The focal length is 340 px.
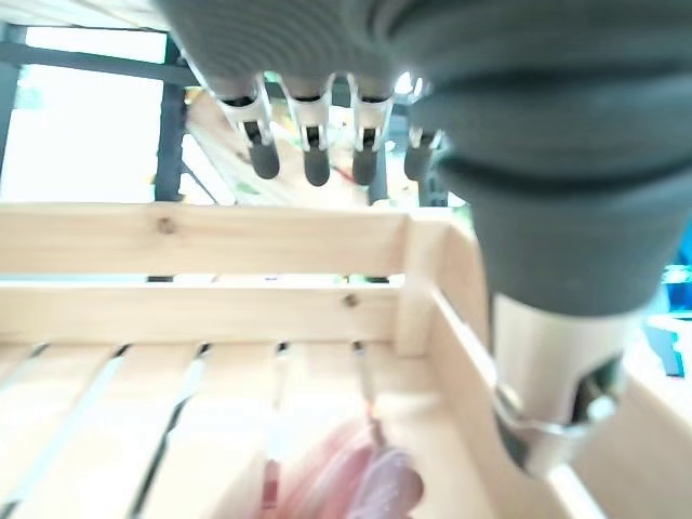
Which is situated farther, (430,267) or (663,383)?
(430,267)

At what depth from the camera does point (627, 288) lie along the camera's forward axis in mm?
66

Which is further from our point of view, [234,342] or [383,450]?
[234,342]

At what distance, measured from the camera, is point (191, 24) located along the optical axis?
7.4 centimetres

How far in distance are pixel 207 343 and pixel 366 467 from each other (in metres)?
0.178

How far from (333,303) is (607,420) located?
0.658ft

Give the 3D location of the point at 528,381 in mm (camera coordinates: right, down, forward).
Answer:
(43, 25, 83)

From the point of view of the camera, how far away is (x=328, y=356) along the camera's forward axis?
28.6cm

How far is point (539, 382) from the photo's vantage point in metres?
0.081

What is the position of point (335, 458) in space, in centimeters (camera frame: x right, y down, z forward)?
(-1.0, 10.0, 18.9)

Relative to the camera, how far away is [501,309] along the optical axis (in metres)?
0.078

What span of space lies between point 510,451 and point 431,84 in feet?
0.338

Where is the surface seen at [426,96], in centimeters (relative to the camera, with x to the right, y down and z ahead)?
(1.3, -3.4, 6.3)

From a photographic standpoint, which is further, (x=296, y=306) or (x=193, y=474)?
(x=296, y=306)

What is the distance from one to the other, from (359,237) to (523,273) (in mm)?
206

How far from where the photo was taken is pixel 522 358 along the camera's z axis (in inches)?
3.15

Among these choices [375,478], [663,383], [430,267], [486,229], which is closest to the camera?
[486,229]

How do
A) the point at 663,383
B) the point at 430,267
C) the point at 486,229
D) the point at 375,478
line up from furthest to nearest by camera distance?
the point at 430,267
the point at 375,478
the point at 663,383
the point at 486,229

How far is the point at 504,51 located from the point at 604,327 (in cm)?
5.6

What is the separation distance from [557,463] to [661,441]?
46mm

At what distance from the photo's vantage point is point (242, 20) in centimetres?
7.3

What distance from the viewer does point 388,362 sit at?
11.24 inches

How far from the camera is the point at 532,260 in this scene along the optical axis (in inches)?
2.56
